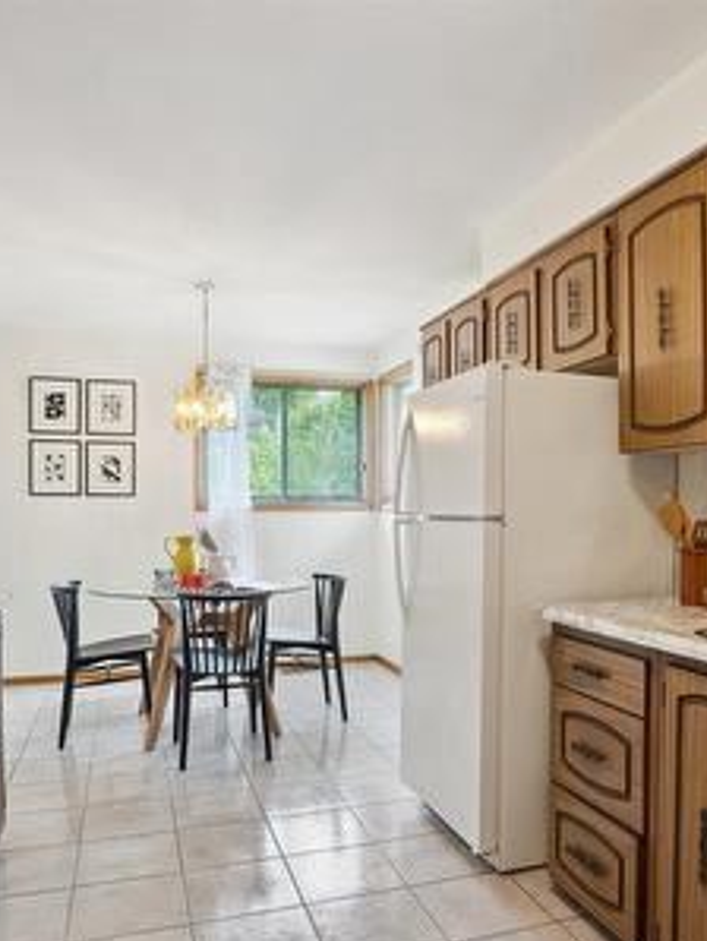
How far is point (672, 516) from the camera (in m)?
2.486
